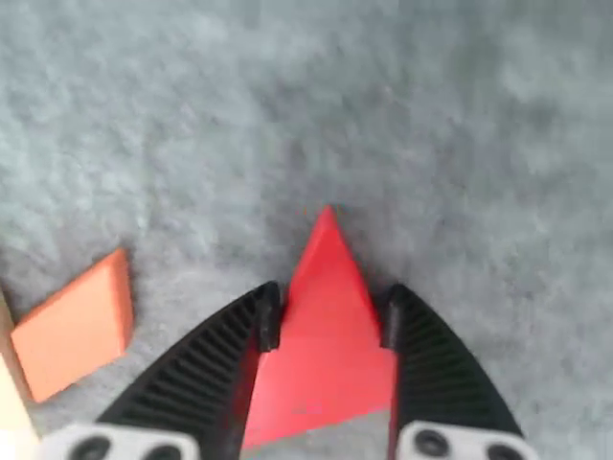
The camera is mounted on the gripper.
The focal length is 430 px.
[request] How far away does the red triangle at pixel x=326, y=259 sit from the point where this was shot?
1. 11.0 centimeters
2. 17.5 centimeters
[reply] 1.
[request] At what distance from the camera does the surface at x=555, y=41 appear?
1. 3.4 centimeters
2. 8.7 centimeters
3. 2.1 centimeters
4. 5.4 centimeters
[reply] 2.
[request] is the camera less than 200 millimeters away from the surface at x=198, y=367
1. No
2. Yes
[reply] 2.
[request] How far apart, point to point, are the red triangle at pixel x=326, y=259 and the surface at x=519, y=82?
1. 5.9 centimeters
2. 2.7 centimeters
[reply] 1.
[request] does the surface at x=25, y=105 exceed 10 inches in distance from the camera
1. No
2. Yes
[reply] 1.
